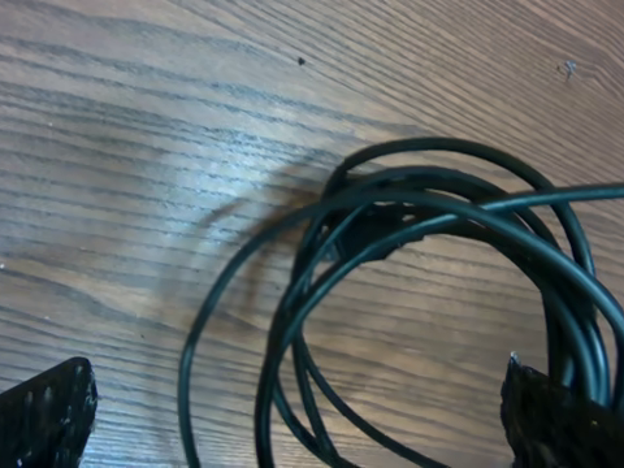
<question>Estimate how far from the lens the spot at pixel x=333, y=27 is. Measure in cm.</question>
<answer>about 20.8 centimetres</answer>
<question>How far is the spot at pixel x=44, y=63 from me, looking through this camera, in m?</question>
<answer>about 0.163 metres</answer>
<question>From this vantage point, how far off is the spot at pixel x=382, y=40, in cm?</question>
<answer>about 21.9 centimetres</answer>
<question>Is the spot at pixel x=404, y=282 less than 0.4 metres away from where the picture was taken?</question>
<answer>yes</answer>
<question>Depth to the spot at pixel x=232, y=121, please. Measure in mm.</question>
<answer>about 192 millimetres</answer>
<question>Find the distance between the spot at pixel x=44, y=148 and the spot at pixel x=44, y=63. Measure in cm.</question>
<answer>about 3.4 centimetres</answer>
